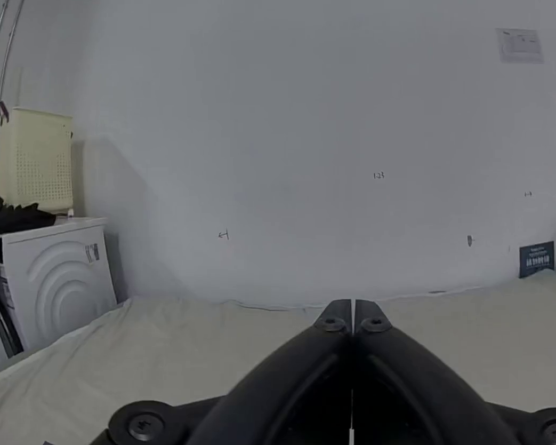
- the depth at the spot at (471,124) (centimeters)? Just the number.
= 93.8
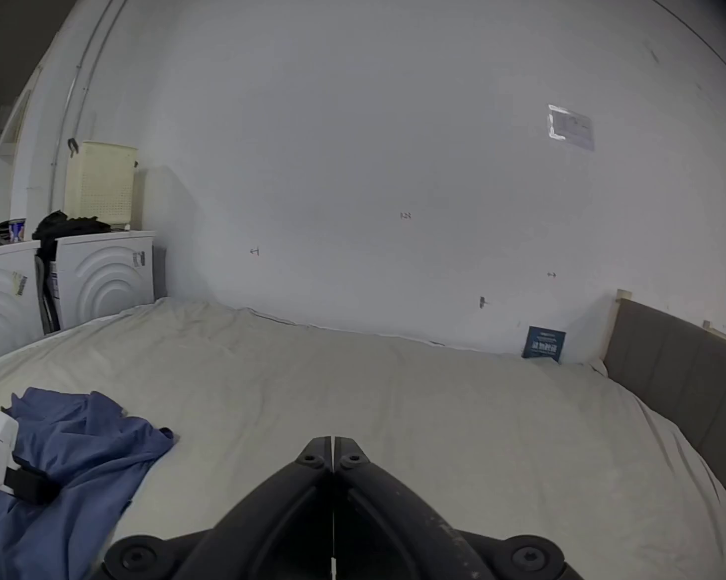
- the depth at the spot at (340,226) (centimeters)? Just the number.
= 112.3
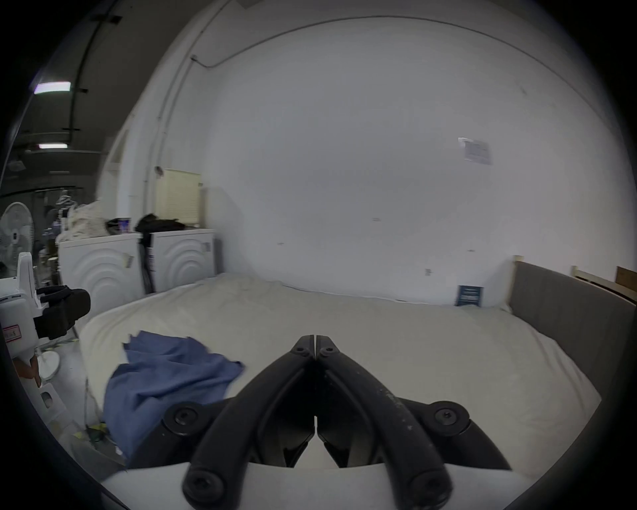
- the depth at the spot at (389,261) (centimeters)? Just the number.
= 108.4
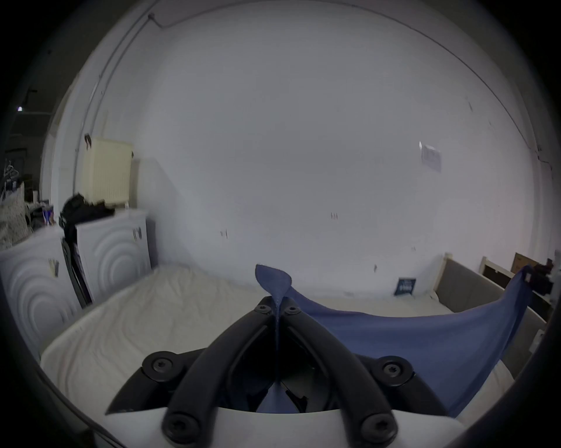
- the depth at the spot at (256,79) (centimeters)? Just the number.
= 80.1
